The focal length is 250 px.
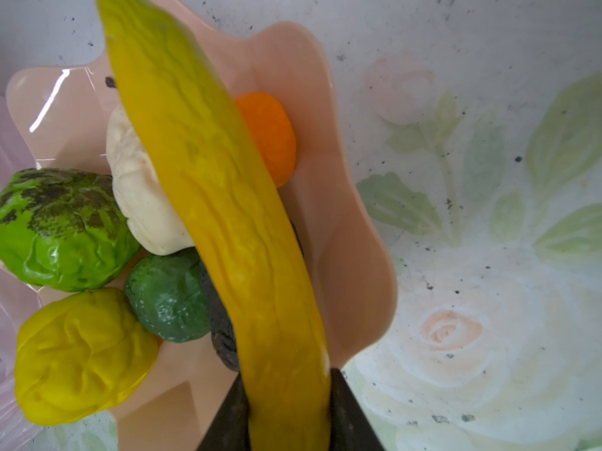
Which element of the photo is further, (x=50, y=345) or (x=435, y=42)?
(x=435, y=42)

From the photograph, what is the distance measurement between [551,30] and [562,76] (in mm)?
22

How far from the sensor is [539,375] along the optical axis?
0.141 m

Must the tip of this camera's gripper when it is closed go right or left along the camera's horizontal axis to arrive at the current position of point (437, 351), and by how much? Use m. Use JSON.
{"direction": "right", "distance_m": 0.088}

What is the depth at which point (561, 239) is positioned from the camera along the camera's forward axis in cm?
13.8

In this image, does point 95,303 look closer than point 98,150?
Yes

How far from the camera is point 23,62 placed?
0.244 meters

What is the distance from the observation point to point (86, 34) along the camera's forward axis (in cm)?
22.0

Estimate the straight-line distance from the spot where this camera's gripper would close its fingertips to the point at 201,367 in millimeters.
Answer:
118

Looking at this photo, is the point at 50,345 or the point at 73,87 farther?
the point at 73,87

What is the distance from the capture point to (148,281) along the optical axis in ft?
0.451

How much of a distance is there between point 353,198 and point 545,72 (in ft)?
0.399

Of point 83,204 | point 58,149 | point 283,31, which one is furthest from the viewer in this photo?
point 58,149

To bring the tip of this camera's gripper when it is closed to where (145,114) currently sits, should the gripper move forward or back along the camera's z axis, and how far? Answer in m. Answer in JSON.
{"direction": "back", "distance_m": 0.031}

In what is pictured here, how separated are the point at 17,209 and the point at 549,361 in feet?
0.946

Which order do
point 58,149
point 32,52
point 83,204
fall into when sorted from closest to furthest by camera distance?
1. point 83,204
2. point 58,149
3. point 32,52

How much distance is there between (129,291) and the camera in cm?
14.6

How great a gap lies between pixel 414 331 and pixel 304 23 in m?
0.195

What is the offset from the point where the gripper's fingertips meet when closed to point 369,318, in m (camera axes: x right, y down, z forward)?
(0.033, -0.020, 0.011)

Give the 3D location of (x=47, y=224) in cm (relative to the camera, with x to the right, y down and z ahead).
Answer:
(-12.8, -0.1, 12.2)

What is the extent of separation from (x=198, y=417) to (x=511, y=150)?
236mm

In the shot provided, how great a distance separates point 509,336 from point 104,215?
0.775 feet

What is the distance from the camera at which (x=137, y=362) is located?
14.3cm

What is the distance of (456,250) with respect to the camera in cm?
15.0

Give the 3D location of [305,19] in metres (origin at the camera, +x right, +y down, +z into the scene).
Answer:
(0.002, -0.123, 0.169)

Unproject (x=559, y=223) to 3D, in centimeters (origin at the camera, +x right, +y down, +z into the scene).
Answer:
(13.3, -0.1, 13.8)

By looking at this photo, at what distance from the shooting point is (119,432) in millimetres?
154
